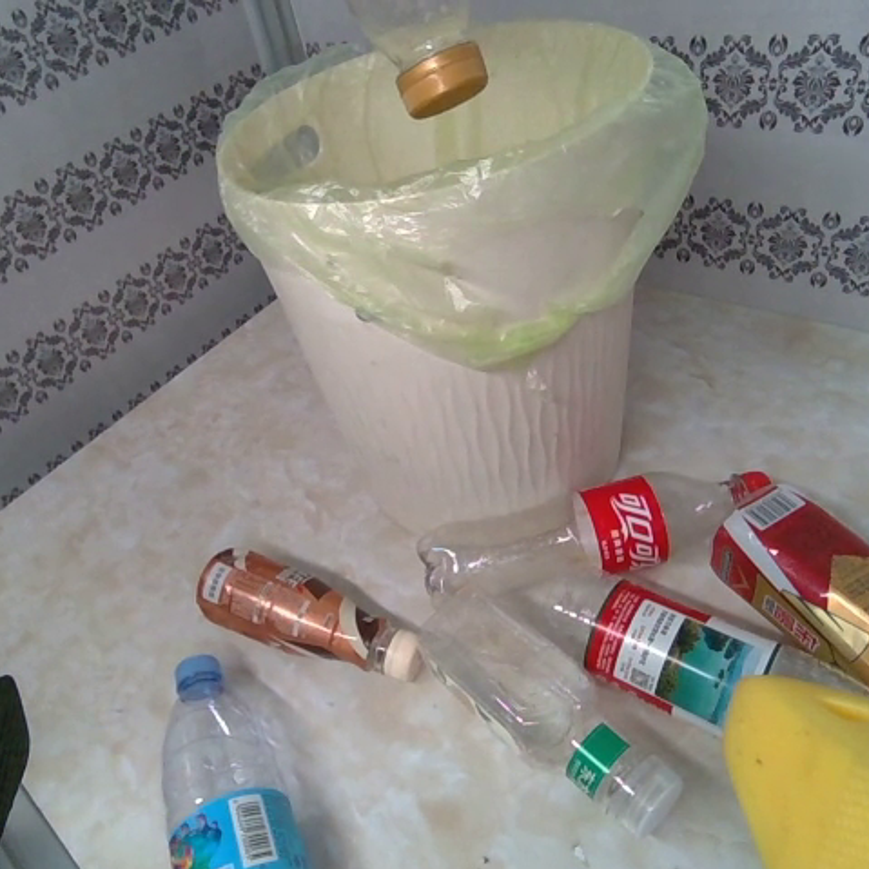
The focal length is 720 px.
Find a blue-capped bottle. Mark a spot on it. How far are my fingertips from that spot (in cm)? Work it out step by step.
Where the fingertips would meet: at (375, 712), depth ≈ 9.3 cm
Blue-capped bottle: at (231, 815), depth ≈ 37.8 cm
Ahead = object depth − fingertip depth = 37.8 − 9.3 = 28.5 cm
Right of the fingertips ≈ -7.5 cm
Down from the fingertips ≈ 16.3 cm
Total distance = √(ahead² + right² + down²) = √(28.5² + (-7.5)² + 16.3²) = 33.7 cm
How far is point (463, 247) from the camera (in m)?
0.348
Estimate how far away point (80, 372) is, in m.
0.813
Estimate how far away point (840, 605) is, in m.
0.388
